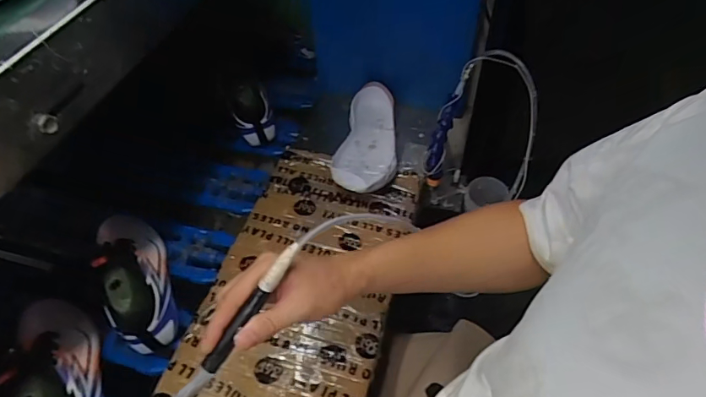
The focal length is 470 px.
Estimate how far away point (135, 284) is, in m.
0.61
